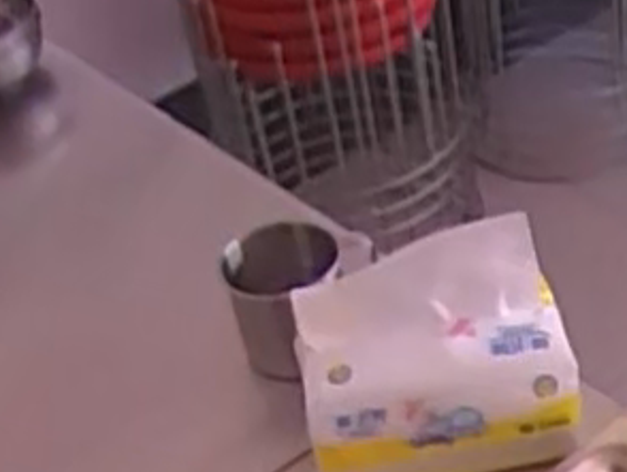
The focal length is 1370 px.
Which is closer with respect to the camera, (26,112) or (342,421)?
(342,421)

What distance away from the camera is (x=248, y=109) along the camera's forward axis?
6.623ft

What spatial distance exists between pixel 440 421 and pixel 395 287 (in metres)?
0.080

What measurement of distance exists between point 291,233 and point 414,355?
0.507 feet

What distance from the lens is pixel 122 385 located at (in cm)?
125.4

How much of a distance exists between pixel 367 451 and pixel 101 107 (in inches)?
22.46

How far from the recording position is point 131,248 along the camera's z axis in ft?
4.043

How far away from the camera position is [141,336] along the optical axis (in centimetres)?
124.1

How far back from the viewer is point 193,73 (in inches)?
79.98

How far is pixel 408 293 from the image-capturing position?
0.758 metres

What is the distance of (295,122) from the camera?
215.3cm

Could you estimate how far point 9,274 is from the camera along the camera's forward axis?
49.91 inches

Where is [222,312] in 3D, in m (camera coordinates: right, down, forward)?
(-0.077, 0.066, 1.186)

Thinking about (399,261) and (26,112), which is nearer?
(399,261)

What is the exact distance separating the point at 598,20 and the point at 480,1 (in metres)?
0.231

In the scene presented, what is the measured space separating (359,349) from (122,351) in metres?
0.528

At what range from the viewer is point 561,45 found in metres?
2.619

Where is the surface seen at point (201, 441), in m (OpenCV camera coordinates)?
(-0.099, 0.182, 1.219)

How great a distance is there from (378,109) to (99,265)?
959mm

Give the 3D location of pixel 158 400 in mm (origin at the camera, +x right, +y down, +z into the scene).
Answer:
(-139, 148, 1240)
